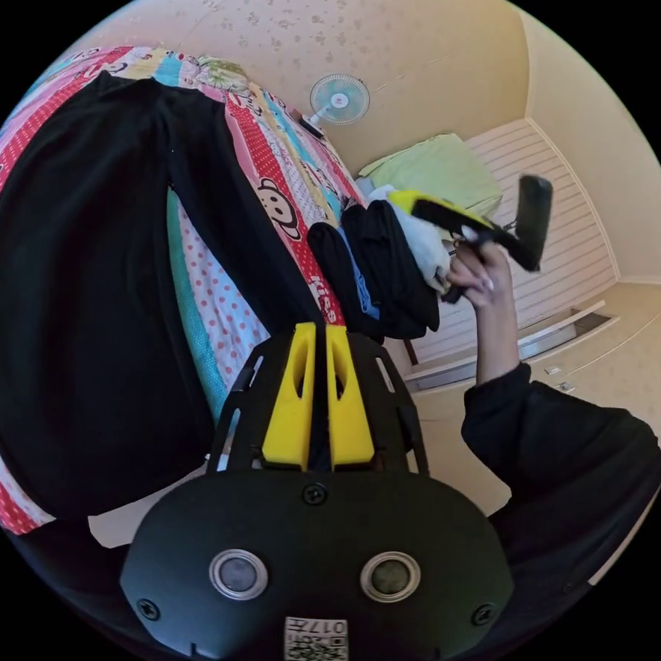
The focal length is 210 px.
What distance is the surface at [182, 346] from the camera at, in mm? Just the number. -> 207
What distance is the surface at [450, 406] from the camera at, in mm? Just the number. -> 1427
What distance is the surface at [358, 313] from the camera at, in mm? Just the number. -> 520
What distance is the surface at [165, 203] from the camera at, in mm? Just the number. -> 230
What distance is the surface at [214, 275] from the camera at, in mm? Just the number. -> 299
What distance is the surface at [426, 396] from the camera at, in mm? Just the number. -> 1858
